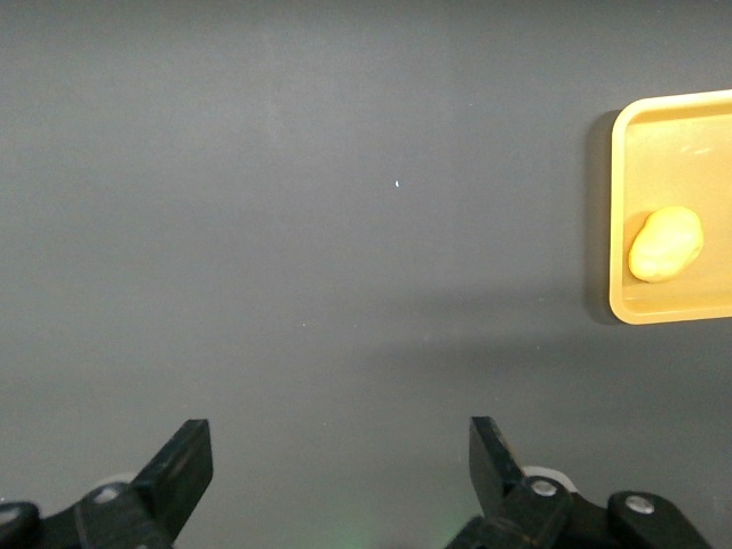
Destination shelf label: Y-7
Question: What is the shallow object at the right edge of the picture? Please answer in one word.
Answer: Tray

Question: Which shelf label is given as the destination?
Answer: Shelf Y-7

Question: How far off is point <573, 255> from whoever took this picture, in mm? A rough figure will do.
Answer: 552mm.

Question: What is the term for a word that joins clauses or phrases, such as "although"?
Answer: Such a word is called a conjunction.

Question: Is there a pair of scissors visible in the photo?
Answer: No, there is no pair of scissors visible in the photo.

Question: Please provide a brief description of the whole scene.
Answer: A plain grey surface fills most of the view, with a yellow-orange tray partly visible at the right edge. A lumpy yellow object rests inside the tray. Two black gripper fingers extend into the picture from the bottom.

